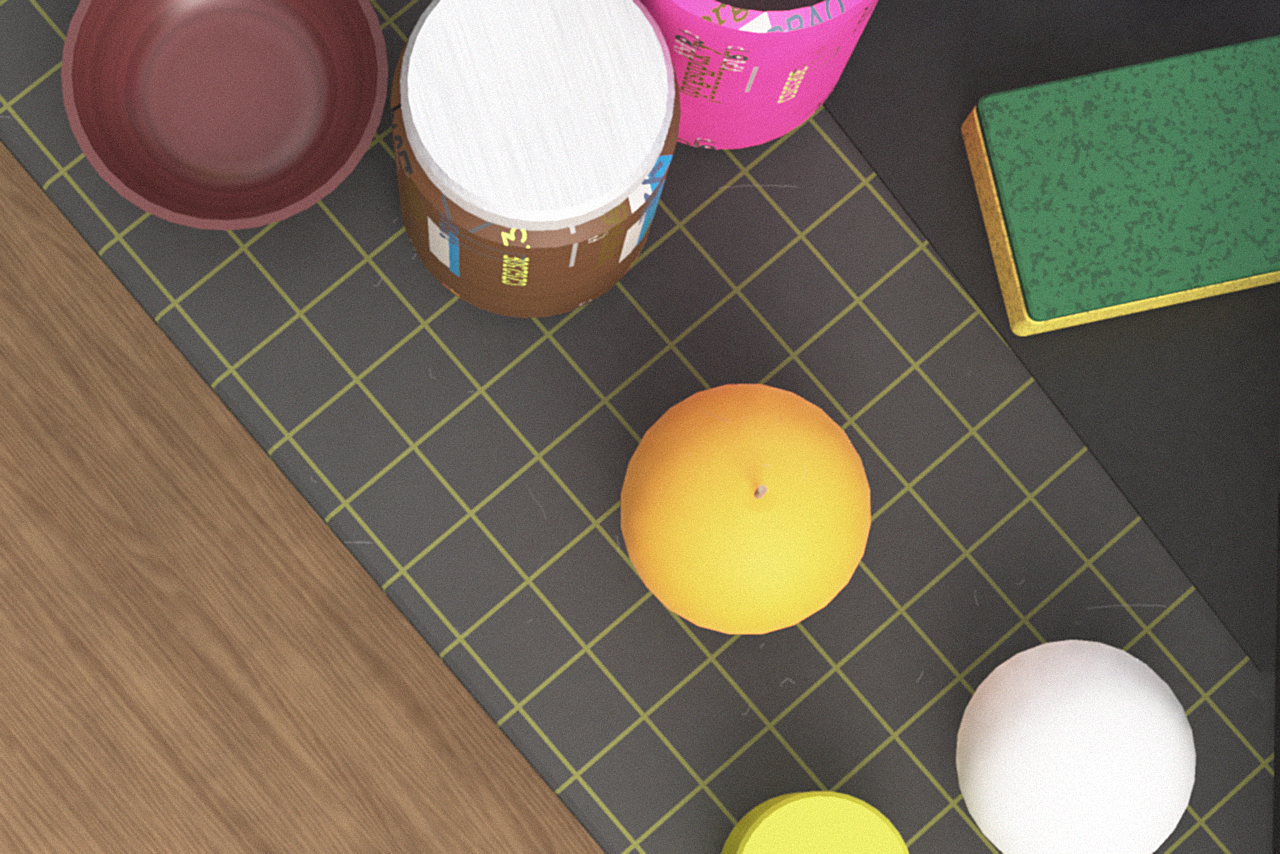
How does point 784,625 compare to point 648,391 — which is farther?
point 648,391

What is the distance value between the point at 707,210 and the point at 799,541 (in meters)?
0.126

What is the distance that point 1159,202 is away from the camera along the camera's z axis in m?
0.739

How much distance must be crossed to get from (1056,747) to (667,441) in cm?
13.5

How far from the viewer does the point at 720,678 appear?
29.11 inches

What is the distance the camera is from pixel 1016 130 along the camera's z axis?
73.9 centimetres

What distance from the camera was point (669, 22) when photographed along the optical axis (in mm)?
659

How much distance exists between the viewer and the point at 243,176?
0.748m

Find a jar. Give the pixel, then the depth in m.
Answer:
[532, 146], 0.638 m

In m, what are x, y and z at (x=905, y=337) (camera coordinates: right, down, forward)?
(0.080, -0.027, 0.759)

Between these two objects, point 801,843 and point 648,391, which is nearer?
point 801,843

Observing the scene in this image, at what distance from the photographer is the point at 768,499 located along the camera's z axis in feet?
2.238

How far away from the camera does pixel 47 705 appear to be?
136.1 centimetres

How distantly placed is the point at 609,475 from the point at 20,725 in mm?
709

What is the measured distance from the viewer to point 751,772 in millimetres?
736

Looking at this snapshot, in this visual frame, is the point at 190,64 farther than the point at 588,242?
Yes

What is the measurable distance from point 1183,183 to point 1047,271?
49 mm

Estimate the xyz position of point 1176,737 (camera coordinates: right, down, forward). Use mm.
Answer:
(147, 85, 688)
